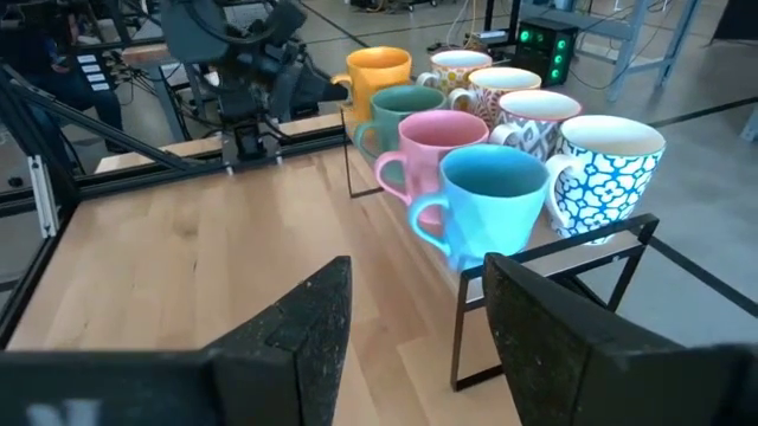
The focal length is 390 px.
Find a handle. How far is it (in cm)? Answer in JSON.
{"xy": [435, 199], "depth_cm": 31.3}
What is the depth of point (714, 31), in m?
3.588
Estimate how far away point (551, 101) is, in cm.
40.4
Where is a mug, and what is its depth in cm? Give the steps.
Position in the image: (377, 64)
Opposite edges: (352, 93), (401, 49)
Apparent span = sqrt((401 - 352)^2 + (93 - 49)^2) = 66 px
Physical span ≈ 9.3 cm
Distance from the camera = focal length * physical span / apparent span = 390 * 9.3 / 66 = 55.0 cm
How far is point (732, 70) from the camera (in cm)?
329.7
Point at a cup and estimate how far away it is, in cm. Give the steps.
Position in the image: (441, 130)
Opposite edges: (385, 190), (462, 112)
Apparent span = sqrt((462 - 385)^2 + (190 - 112)^2) = 110 px
Physical span ≈ 11.8 cm
Distance from the camera = focal length * physical span / apparent span = 390 * 11.8 / 110 = 41.8 cm
